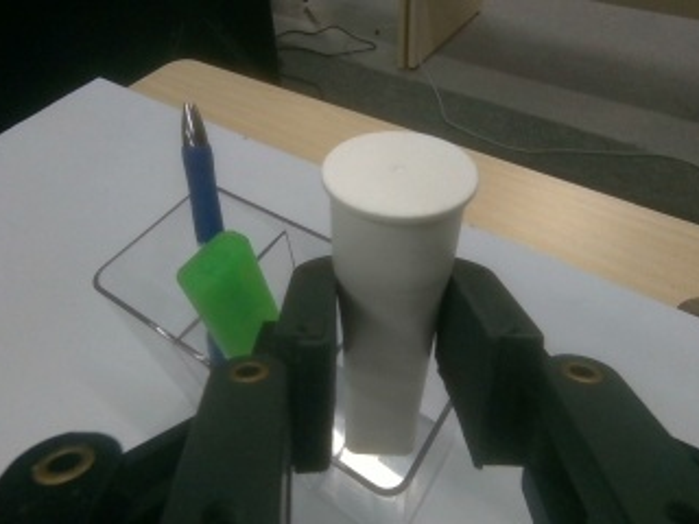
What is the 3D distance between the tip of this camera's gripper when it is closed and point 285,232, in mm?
80

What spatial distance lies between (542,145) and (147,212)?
1.388 m

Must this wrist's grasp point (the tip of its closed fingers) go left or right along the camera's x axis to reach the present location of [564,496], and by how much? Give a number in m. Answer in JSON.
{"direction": "right", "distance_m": 0.019}

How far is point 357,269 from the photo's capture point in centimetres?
7.5

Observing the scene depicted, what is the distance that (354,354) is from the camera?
94 mm

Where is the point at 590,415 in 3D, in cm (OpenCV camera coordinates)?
(2.9, 1.9, 5.7)

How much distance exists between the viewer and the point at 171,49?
1.202 metres

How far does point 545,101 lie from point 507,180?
143.5 centimetres

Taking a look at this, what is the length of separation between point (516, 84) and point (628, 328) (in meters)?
1.632

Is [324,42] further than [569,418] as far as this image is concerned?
Yes

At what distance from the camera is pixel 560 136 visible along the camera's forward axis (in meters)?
1.487

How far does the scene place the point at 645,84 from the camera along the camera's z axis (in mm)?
1641

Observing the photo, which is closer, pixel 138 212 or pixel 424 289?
pixel 424 289

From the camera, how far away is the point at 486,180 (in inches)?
14.63

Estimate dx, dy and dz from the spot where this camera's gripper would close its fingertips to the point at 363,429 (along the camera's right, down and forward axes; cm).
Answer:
(-0.5, 3.5, 0.5)

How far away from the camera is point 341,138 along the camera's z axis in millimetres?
417

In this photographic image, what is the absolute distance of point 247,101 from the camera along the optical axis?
0.465 m

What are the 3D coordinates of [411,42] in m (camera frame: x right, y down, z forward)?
(0.220, -0.776, 1.673)

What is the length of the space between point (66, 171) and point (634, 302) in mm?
415

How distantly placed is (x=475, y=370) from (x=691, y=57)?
2.200 metres

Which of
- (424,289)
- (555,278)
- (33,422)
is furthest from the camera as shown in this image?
(555,278)

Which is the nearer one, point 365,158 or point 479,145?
point 365,158

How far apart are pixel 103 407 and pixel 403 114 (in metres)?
1.506

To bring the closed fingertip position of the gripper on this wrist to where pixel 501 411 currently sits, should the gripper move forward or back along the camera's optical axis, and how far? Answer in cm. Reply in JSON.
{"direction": "back", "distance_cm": 4.3}

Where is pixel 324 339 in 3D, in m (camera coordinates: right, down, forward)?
(-0.004, 0.011, 0.067)

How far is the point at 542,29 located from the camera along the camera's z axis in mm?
1921

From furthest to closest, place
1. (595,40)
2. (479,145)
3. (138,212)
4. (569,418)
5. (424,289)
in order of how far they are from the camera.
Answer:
(595,40), (479,145), (138,212), (424,289), (569,418)
